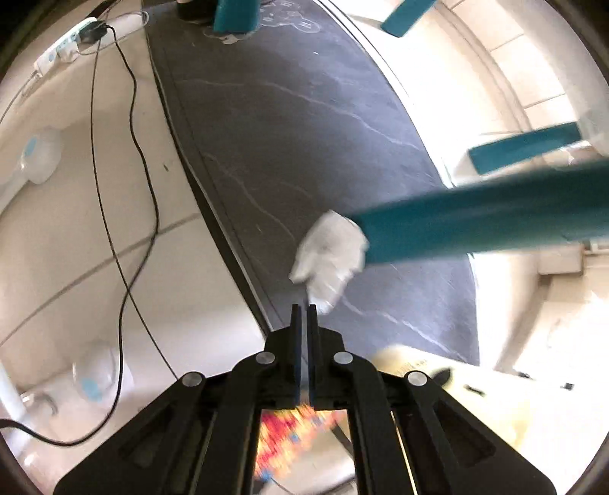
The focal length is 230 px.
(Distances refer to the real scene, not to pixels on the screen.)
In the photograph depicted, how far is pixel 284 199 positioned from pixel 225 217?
0.208 ft

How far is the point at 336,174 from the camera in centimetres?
26.2

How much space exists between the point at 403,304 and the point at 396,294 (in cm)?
1.9

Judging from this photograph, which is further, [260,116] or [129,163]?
[260,116]

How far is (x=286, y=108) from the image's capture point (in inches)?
9.65

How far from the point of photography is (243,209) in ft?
0.747

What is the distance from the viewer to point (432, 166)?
1.053ft

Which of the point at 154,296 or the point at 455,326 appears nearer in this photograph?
the point at 154,296

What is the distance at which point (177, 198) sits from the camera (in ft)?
0.647

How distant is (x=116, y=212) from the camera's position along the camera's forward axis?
0.558 ft

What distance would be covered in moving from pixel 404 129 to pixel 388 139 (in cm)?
4.9

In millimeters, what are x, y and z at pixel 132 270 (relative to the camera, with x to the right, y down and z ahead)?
(-161, 14, 176)

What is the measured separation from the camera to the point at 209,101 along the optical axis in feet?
0.710

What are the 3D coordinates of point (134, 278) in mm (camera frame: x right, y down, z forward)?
(-159, 22, 176)

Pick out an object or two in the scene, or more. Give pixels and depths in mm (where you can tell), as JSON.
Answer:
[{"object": "dark floor mat", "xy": [305, 114], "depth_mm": 252}, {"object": "teal table leg", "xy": [480, 229]}, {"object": "crumpled white tissue", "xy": [329, 256]}, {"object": "power strip", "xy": [76, 38]}, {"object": "black cable", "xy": [152, 190]}]

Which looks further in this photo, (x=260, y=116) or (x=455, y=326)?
(x=455, y=326)

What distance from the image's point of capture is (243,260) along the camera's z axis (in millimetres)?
224

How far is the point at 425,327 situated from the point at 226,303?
267 millimetres
